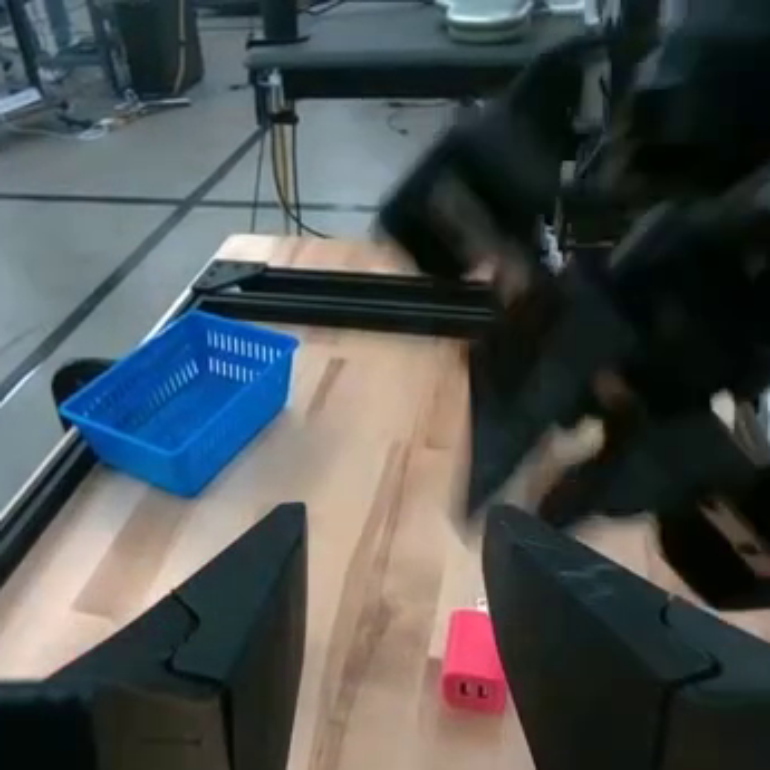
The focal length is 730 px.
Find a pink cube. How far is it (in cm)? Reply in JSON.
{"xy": [472, 657], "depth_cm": 35.9}
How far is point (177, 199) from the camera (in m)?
3.123
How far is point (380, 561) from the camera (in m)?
0.455
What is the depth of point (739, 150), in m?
0.240
